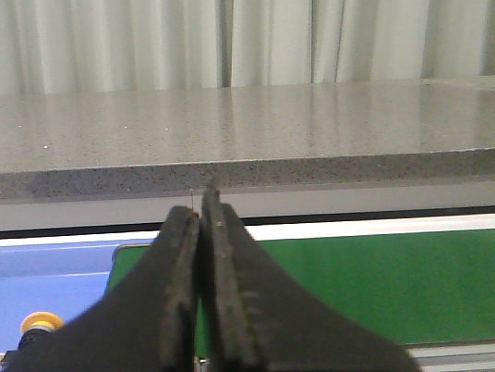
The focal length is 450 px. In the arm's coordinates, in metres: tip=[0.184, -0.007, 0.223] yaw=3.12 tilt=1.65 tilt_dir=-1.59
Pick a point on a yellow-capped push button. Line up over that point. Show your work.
Yellow-capped push button: at (43, 322)
Spot straight below the gripper: below the image
Error right in the image ≈ -0.130 m
Error up in the image ≈ 0.229 m
Image right, in the arm's axes = (cos(yaw), sin(yaw)) = (cos(3.12), sin(3.12)) = (-1.000, 0.022)
Image up, in the arm's axes = (-sin(yaw), cos(yaw)) = (-0.022, -1.000)
Move = error right · image right + error up · image up = -0.130 · (-1.000, 0.022) + 0.229 · (-0.022, -1.000) = (0.125, -0.232) m
Target = tip + move = (0.184, -0.007) + (0.125, -0.232) = (0.309, -0.239) m
Length of the move = √(0.125² + (-0.232)²) = 0.264 m
Already lined up (within 0.02 m)? 0.264 ≥ 0.02, so no
